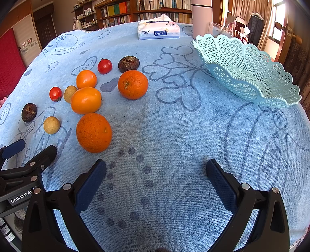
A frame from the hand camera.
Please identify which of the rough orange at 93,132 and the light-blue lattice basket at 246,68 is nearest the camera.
The nearer one is the rough orange.
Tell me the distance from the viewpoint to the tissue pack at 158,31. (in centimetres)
28.4 cm from the camera.
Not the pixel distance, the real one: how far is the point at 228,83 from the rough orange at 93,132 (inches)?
I get 6.2 in.
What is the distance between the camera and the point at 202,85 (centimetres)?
The camera is 17.1 cm from the point at 202,85.
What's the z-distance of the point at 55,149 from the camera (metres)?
Maybe 0.115 m.
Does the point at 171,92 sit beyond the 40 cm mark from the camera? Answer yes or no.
no
